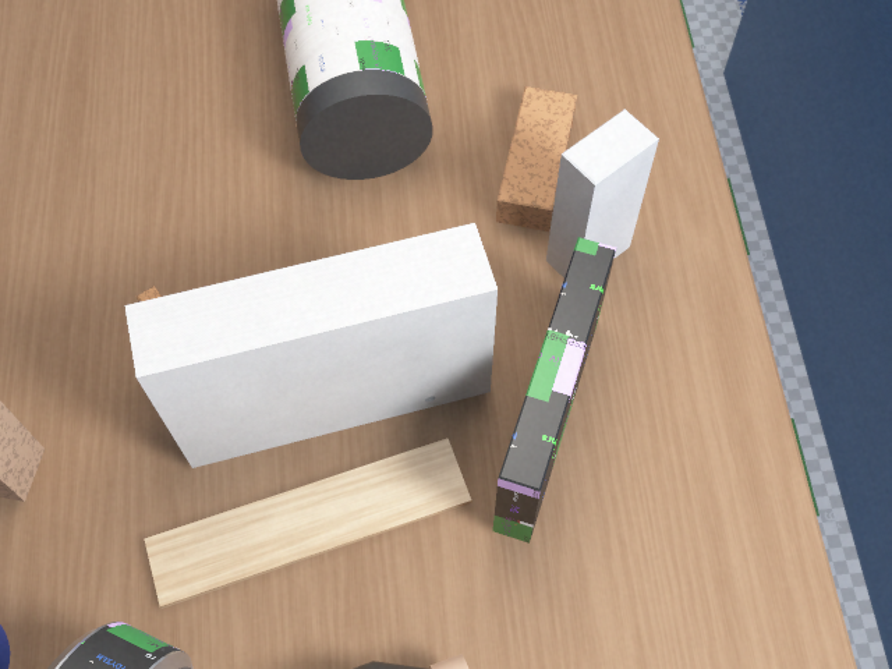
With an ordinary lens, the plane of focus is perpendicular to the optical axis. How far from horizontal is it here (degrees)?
27
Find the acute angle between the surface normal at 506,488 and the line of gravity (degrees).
89
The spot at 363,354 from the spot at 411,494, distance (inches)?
3
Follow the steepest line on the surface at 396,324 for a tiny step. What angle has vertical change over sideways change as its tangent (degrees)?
90
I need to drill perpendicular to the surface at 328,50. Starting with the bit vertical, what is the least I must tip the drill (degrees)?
21
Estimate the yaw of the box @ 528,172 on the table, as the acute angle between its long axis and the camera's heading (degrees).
13
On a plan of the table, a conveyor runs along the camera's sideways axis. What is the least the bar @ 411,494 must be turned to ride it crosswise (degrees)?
71
